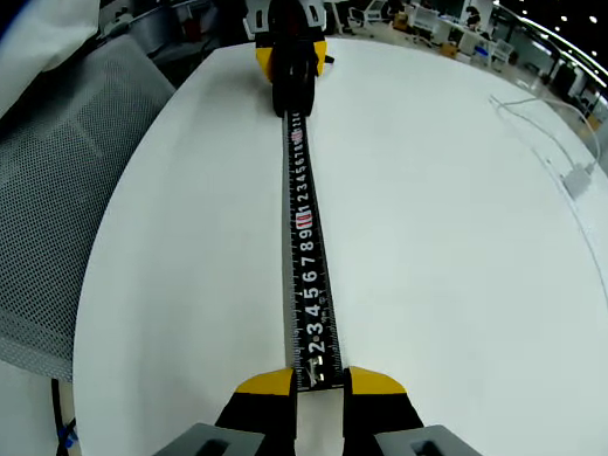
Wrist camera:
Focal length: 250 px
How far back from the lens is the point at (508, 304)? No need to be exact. 0.13 m
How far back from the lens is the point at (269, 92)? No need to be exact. 0.28 m
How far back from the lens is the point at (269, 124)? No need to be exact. 0.24 m
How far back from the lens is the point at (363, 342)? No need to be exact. 0.13 m
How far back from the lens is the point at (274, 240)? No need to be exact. 0.17 m
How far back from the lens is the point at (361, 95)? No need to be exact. 0.28 m
